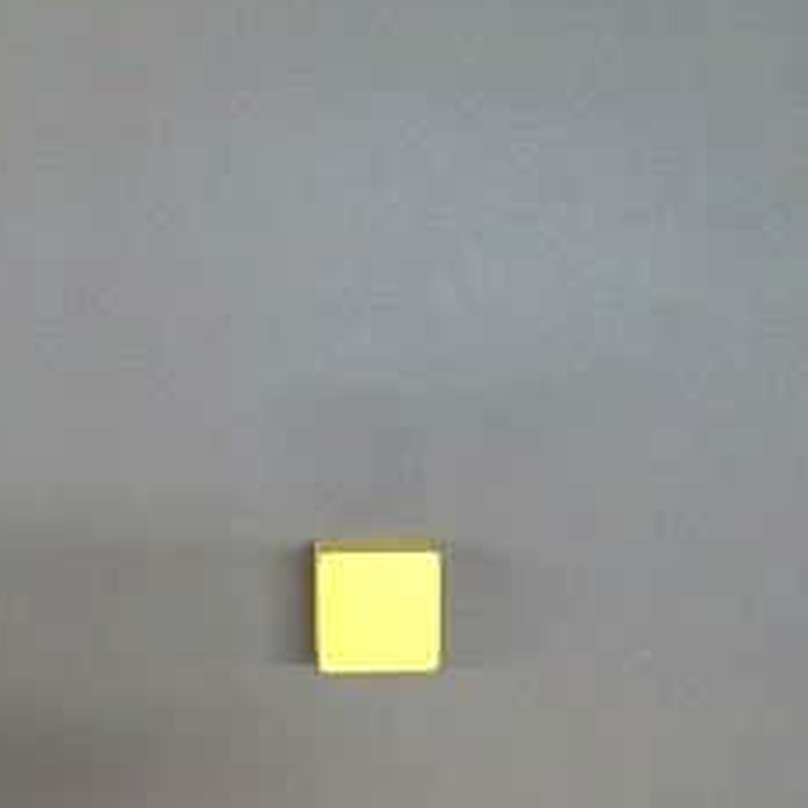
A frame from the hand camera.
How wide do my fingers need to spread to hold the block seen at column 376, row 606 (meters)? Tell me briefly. Approximately 0.055 metres.
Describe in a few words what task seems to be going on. Possibly picking up or placing an object
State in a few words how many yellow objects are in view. Just one
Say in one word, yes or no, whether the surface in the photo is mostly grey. Yes
